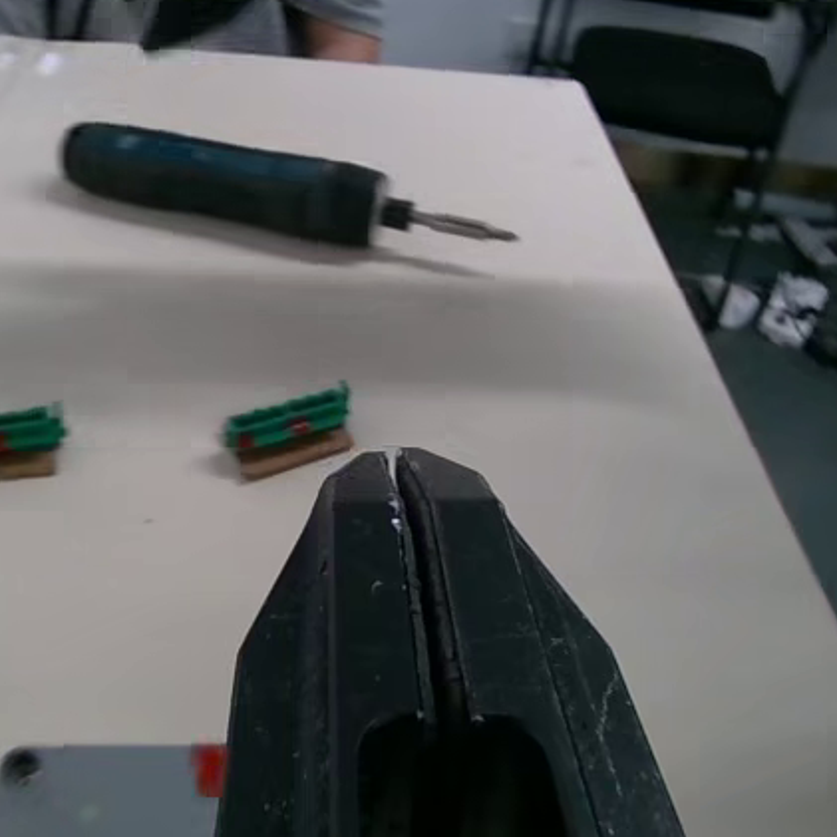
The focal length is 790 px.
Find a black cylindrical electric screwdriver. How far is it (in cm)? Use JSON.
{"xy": [333, 201], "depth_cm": 36.9}
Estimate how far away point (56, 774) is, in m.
0.15
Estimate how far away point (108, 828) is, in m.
0.14
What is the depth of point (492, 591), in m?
0.07
